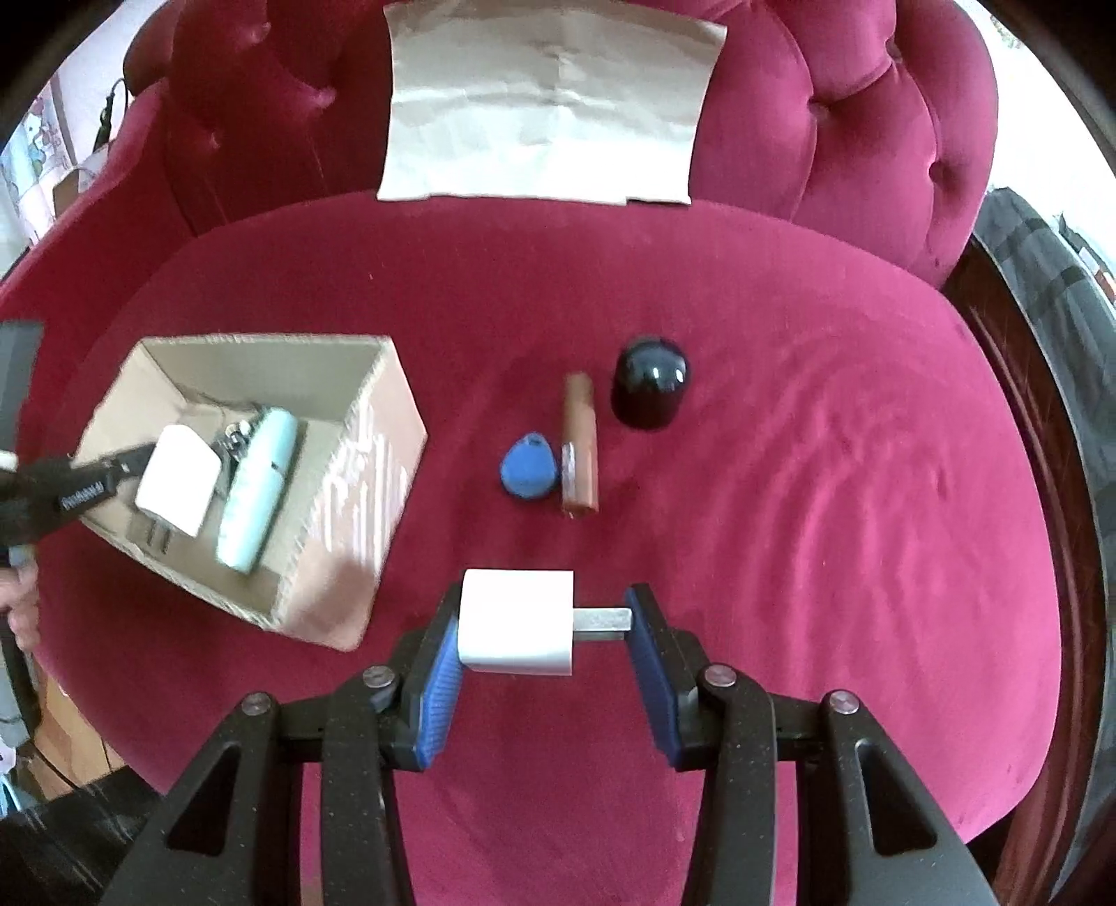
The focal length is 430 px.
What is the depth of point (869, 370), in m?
0.250
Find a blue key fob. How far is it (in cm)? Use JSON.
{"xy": [531, 474], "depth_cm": 20.9}
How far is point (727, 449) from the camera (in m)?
0.219
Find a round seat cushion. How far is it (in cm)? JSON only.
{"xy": [802, 521], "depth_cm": 20.2}
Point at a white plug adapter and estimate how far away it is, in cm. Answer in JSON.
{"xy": [515, 621], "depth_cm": 9.9}
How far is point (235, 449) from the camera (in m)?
0.203
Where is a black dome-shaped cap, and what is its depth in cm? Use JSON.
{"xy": [649, 382], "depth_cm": 19.7}
